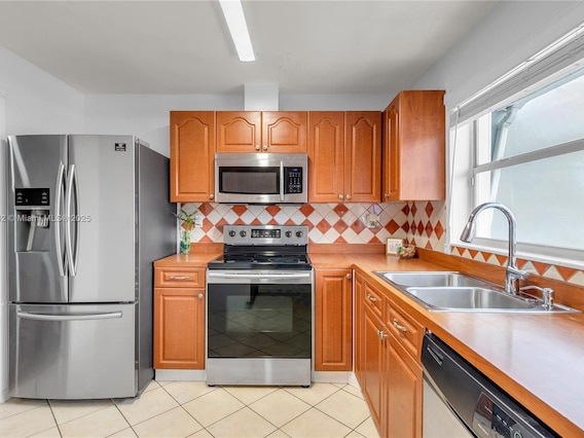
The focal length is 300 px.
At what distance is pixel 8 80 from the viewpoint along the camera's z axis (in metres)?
2.05

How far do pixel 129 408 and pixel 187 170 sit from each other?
5.79 ft

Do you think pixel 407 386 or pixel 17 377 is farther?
pixel 17 377

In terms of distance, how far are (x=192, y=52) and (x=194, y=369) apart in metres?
2.31

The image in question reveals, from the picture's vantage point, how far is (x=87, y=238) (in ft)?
6.51

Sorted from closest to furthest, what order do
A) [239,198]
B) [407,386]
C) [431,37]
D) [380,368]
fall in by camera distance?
[407,386] < [380,368] < [431,37] < [239,198]

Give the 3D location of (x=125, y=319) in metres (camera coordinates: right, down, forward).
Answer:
(-1.13, 0.68, 2.02)

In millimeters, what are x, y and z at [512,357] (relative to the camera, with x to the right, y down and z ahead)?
(570, 358, 783)

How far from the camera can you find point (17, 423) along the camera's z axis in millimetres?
1796

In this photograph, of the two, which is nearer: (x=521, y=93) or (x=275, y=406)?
(x=521, y=93)

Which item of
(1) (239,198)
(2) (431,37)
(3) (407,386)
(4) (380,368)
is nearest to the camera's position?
(3) (407,386)

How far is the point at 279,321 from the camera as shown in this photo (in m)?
2.19

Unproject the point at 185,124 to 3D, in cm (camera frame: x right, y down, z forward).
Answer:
(-90, -79, 250)

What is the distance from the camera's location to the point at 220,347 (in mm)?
2186

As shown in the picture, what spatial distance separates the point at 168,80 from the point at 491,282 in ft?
9.03

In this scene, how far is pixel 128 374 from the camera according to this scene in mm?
2013

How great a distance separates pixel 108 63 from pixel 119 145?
0.75 m

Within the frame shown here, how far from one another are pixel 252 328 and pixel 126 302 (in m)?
0.88

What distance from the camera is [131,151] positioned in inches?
79.1

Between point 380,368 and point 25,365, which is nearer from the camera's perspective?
point 380,368

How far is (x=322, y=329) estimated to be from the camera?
7.33 ft

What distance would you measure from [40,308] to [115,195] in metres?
0.90

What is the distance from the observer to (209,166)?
2511mm
